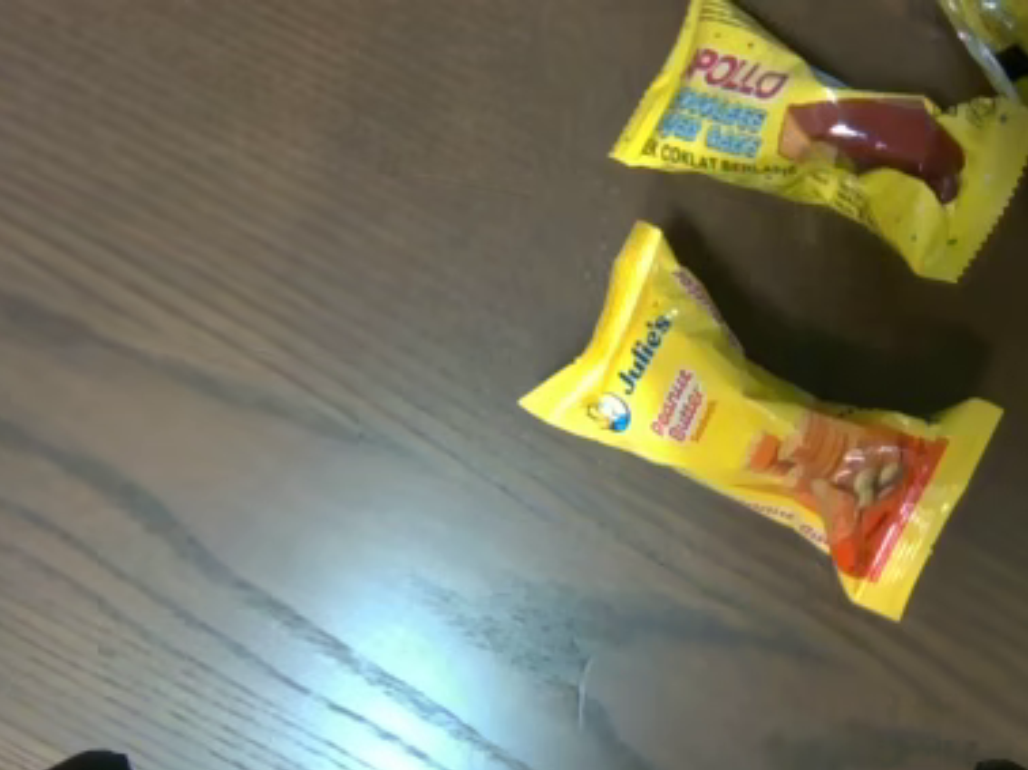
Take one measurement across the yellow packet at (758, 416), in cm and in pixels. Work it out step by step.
Actual size ≈ 10.8 cm
Endpoints: (595, 330), (947, 515)
Size in the image = √((947 − 595)² + (515 − 330)²) = 398 px
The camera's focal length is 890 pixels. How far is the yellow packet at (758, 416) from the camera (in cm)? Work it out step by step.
Distance = focal length × actual size ÷ size in the image = 890 × 10.8 ÷ 398 = 24.2 cm
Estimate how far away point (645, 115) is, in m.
0.259
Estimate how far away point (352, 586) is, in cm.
28.5
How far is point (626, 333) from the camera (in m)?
0.242
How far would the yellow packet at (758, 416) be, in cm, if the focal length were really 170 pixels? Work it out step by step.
Distance = focal length × actual size ÷ size in the image = 170 × 10.8 ÷ 398 = 4.6 cm
